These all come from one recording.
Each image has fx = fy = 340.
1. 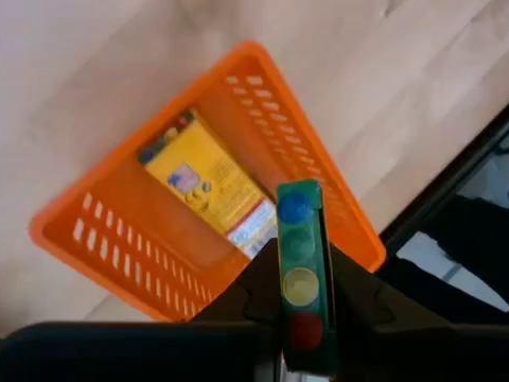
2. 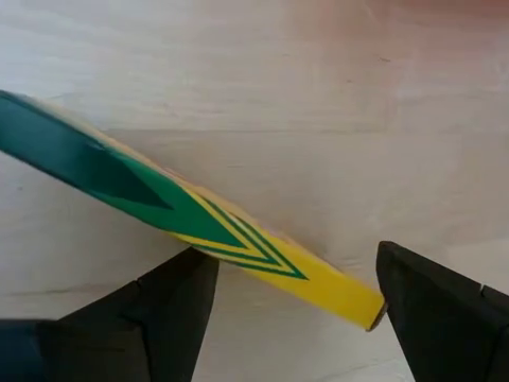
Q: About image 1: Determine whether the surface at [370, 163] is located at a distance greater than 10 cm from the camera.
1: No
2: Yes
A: 2
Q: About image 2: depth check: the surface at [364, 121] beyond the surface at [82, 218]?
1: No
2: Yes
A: 2
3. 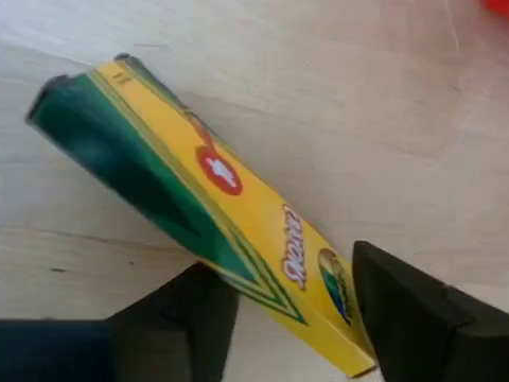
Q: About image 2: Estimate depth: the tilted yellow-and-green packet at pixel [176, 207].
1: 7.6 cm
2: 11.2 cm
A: 1
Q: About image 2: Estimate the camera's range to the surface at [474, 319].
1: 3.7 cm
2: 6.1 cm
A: 2
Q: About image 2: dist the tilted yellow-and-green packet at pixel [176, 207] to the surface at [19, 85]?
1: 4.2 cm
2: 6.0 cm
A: 2
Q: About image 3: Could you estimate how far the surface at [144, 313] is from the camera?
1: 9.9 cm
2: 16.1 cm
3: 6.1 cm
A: 3
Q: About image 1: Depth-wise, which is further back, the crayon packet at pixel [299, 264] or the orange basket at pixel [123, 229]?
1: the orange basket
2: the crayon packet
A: 1
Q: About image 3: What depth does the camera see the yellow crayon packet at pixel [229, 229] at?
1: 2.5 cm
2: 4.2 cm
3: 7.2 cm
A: 3
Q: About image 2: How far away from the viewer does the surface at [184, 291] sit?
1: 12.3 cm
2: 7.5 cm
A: 2
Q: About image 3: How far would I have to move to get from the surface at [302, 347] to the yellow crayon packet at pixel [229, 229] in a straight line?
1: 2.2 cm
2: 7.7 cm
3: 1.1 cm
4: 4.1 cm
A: 2
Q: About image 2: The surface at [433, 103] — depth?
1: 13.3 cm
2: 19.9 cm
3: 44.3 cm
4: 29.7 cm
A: 1
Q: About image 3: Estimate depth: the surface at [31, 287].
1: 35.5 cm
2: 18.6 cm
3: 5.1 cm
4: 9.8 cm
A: 4
